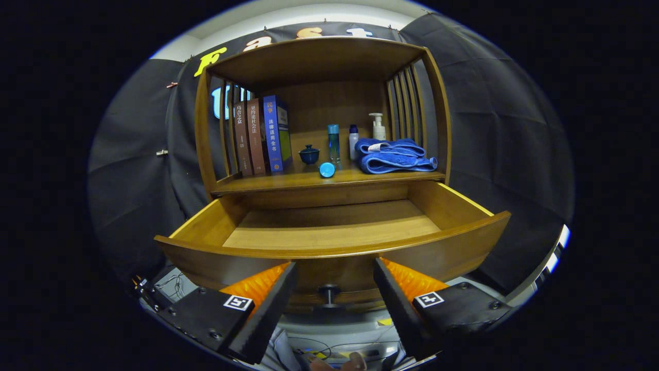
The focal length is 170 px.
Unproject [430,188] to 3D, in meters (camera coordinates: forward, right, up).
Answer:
(0.366, 0.236, 0.011)

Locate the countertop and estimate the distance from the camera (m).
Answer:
(309, 181), 0.367 m

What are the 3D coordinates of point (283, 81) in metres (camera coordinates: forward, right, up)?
(0.517, -0.203, 0.511)

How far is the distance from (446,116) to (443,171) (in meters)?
0.148

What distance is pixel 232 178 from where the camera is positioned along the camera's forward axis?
17.35 inches

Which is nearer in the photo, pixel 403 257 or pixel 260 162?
pixel 403 257

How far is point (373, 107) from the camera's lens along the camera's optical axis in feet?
2.023

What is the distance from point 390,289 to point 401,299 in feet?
0.062

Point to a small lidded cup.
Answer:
(309, 154)

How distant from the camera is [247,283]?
0.308 ft

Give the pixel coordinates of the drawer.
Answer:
[329,234]

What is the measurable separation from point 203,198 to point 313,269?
4.607ft

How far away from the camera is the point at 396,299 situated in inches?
3.10

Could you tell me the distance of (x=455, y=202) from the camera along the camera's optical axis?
0.273m

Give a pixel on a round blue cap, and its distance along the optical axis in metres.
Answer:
(327, 169), 0.372 metres

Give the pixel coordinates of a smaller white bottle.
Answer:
(353,141)

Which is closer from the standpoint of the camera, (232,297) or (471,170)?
(232,297)

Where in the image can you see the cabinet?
(319, 62)

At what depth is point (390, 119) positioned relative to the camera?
62.8 cm

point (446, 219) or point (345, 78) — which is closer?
point (446, 219)

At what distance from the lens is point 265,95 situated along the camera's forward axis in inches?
22.43

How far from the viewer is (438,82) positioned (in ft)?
0.784

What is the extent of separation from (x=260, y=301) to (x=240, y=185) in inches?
14.63
